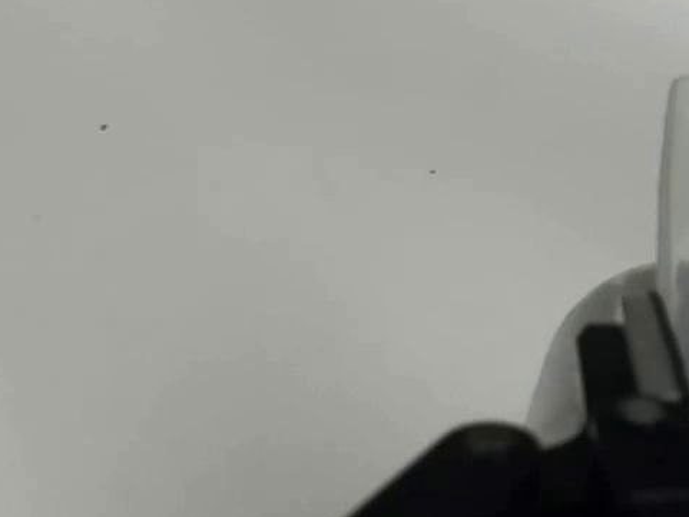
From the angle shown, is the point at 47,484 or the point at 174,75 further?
the point at 174,75

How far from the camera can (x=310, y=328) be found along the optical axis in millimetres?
375

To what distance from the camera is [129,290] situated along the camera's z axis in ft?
1.264

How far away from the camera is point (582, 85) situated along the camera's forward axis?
0.400 m

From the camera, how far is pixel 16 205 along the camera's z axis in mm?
399

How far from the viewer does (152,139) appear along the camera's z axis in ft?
1.328

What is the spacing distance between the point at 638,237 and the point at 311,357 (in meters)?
0.126

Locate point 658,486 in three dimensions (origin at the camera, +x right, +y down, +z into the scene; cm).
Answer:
(3.2, 2.4, 10.5)

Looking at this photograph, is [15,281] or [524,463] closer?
[524,463]

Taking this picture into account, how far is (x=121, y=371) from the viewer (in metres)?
0.375

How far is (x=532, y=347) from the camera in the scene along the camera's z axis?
36.6cm

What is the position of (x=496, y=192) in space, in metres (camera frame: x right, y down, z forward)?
(0.056, -0.025, 0.387)

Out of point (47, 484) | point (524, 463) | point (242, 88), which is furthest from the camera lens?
point (242, 88)

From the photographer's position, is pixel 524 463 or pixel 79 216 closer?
pixel 524 463

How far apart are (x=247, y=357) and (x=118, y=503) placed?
0.061 m

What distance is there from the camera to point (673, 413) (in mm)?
124

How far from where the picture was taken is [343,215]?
1.276 ft

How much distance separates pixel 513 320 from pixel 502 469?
259mm

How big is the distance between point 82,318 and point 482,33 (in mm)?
181

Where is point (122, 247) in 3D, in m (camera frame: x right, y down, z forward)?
(-0.076, -0.004, 0.391)

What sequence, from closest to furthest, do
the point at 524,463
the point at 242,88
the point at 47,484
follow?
the point at 524,463
the point at 47,484
the point at 242,88

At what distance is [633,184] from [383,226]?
0.095 metres

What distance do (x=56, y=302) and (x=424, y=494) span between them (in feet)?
0.961
